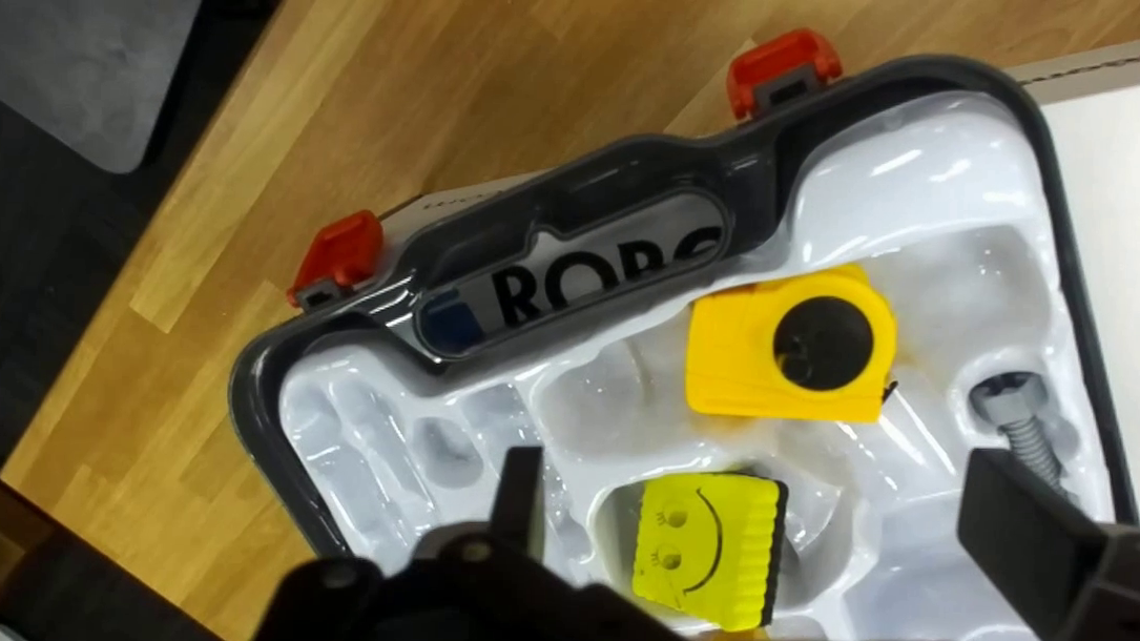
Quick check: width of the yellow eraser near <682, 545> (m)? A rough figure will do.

approx. 0.05 metres

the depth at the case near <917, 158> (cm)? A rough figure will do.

approx. 20 centimetres

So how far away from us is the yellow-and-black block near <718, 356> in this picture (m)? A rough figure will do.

approx. 0.24 metres

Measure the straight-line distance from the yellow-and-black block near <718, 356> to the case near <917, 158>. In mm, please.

approx. 78 millimetres

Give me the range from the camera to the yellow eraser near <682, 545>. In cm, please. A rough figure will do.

approx. 26 centimetres

